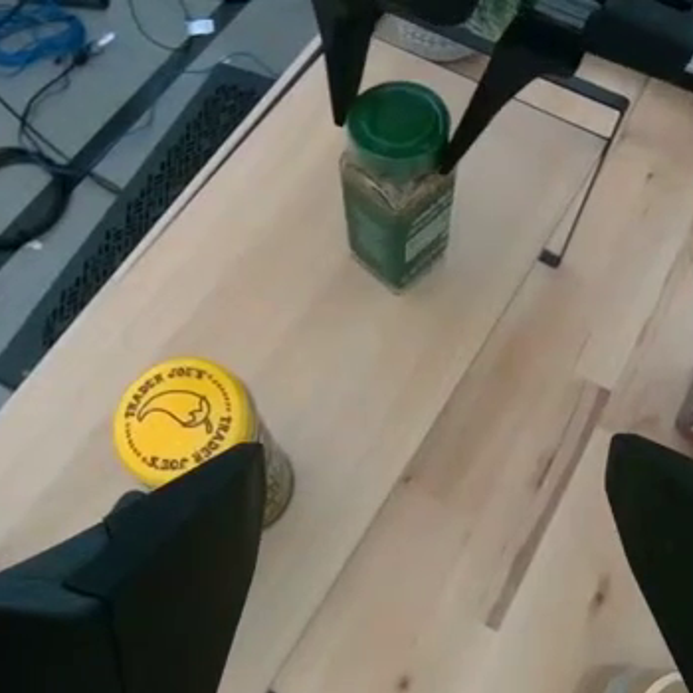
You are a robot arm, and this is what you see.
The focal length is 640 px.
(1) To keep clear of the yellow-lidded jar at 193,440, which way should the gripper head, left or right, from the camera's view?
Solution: right
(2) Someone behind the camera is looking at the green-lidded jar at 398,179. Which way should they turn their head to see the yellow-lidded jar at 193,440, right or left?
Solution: left
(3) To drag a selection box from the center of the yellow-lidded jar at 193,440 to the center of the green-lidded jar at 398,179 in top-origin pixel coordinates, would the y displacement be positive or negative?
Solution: negative
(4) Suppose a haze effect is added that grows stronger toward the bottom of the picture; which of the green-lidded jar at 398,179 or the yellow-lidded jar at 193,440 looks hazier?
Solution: the yellow-lidded jar
